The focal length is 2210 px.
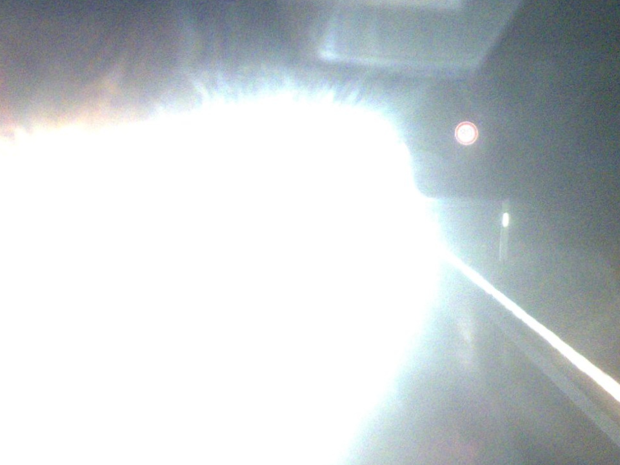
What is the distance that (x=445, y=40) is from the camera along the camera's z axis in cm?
5780

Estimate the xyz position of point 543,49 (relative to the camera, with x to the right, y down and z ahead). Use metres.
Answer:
(6.11, -4.74, 57.52)

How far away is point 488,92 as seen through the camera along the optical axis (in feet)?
189

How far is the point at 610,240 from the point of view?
23.4 meters

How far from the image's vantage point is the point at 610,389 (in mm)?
15918

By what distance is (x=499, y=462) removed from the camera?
57.6 metres

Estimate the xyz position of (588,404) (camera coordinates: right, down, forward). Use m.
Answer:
(1.86, 1.14, 14.78)

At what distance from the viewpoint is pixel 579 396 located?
50.6 ft

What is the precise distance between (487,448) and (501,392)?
1503 mm

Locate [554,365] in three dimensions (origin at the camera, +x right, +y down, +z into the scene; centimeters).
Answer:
(197, 106, 1779)

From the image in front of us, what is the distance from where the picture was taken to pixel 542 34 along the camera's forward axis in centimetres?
5749

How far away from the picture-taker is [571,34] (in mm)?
57438

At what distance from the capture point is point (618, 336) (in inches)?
748
